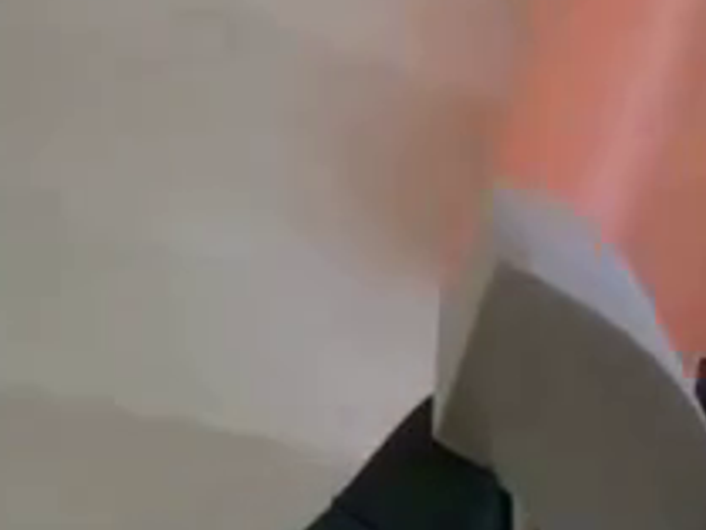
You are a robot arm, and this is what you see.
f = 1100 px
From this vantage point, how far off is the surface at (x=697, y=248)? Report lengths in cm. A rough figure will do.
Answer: 30 cm
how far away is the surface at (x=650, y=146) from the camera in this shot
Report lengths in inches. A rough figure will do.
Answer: 11 in
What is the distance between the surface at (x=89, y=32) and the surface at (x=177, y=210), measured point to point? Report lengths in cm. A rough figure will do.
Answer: 4 cm
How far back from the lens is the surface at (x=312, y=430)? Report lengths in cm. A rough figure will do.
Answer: 27 cm
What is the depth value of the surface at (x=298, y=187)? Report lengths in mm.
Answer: 259 mm
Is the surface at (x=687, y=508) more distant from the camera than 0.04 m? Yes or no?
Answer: yes
